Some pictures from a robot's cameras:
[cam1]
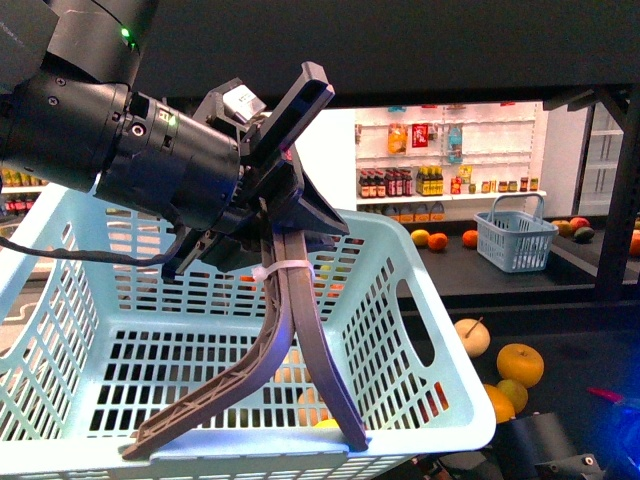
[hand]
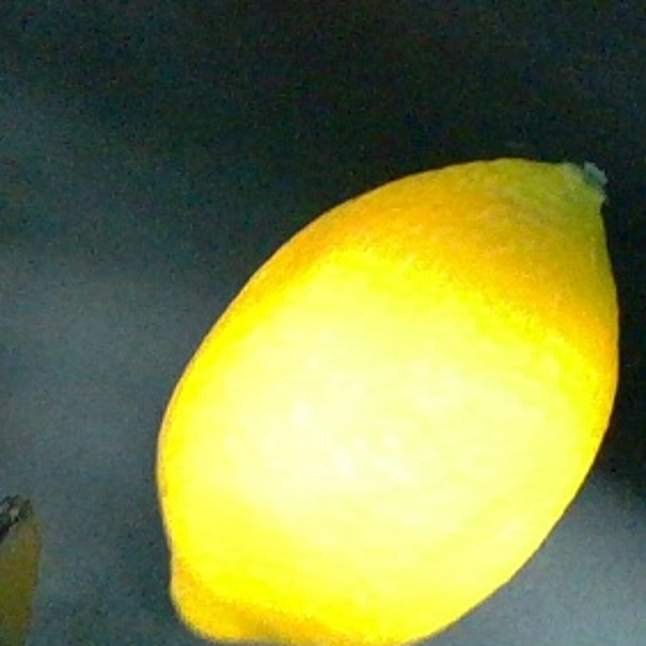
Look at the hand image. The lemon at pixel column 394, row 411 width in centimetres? 6.9
